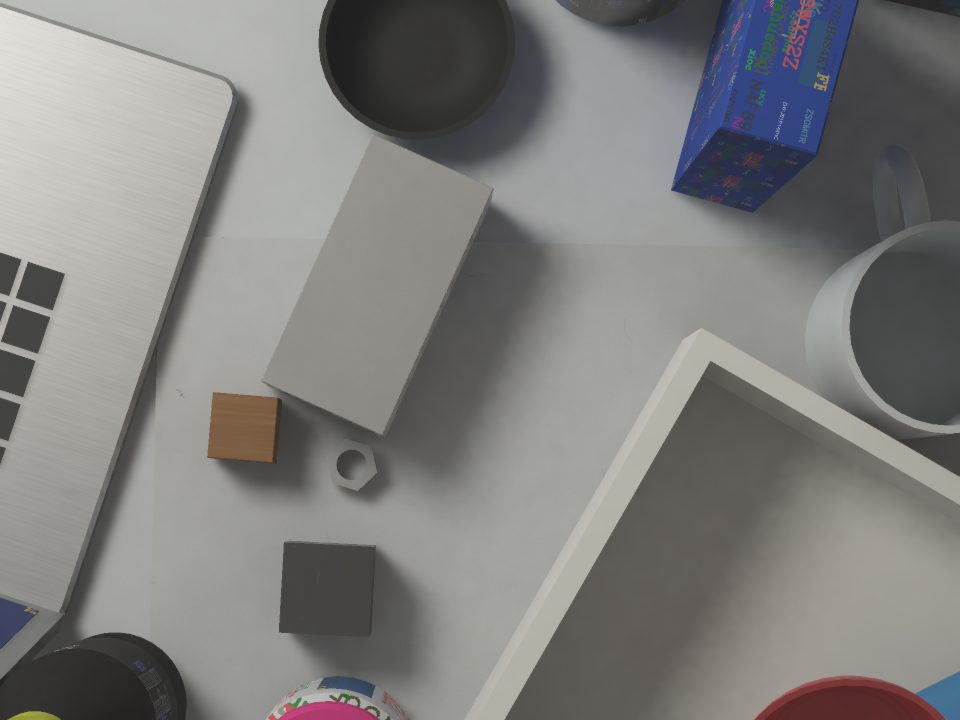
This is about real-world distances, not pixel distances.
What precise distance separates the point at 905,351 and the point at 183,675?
33.1 centimetres

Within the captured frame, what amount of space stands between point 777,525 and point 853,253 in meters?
0.119

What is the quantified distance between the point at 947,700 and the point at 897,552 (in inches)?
2.95

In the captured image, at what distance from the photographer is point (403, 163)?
3.394ft

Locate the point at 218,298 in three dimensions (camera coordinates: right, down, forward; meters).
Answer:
(-0.110, -0.026, 1.079)

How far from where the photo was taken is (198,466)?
1075 millimetres

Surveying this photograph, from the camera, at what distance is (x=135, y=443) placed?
3.530ft

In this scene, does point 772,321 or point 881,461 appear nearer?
point 881,461

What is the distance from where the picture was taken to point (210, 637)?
1.071 metres

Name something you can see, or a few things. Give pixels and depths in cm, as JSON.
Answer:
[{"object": "mug", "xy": [894, 315], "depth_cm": 108.0}, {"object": "cube", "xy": [327, 588], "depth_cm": 103.7}]

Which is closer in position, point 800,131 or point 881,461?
point 800,131

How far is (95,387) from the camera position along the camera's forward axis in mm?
1065

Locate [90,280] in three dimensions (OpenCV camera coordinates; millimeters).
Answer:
(-162, -33, 1067)

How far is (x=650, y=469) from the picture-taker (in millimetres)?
1075

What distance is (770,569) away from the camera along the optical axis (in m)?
1.074

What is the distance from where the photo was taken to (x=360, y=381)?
1029 millimetres

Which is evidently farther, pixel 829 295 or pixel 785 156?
pixel 829 295
